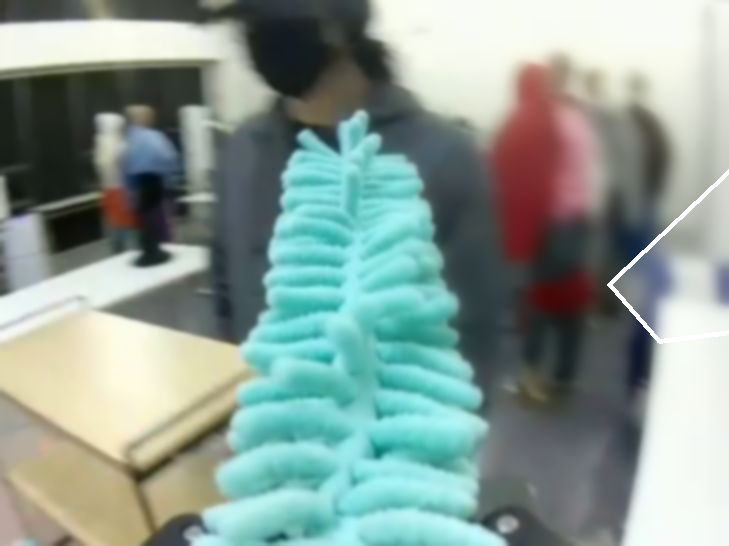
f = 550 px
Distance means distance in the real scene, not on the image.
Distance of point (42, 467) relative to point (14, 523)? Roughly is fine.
around 23cm
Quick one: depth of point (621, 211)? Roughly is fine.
around 298cm
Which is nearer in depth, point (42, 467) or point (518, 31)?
point (42, 467)
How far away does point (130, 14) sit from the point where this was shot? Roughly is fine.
around 538cm
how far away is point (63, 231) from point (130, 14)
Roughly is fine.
around 262cm
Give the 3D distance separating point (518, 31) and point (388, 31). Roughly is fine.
around 119cm
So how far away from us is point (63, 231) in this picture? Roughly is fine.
around 568cm
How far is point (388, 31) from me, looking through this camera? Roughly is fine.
around 468cm
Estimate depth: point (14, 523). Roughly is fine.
around 72cm
